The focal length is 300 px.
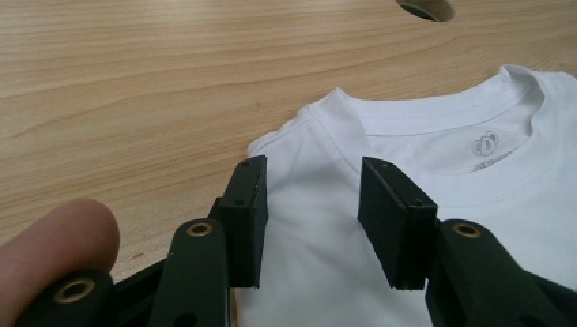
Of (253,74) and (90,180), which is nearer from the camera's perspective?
(90,180)

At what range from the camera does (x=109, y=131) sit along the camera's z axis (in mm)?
120

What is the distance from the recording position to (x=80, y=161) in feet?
0.365

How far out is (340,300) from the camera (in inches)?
3.95

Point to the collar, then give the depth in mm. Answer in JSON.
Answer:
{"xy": [449, 119], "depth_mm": 159}

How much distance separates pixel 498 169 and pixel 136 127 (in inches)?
6.70

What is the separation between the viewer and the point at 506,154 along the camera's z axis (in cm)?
15.1

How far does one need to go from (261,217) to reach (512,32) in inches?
9.93

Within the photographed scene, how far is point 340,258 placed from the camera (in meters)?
0.108

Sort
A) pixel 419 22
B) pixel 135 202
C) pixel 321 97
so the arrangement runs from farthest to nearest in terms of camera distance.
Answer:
pixel 419 22 > pixel 321 97 > pixel 135 202

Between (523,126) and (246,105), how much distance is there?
0.509 feet

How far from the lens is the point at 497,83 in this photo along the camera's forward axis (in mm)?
183

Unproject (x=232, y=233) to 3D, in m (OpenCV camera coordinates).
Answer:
(-0.014, 0.017, 0.072)

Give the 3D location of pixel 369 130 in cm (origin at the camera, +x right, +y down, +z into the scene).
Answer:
(3.9, -1.6, 14.4)

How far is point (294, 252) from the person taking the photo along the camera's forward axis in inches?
4.20

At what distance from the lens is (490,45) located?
0.678 feet

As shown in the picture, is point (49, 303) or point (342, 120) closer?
point (49, 303)

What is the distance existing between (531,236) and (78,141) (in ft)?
0.635
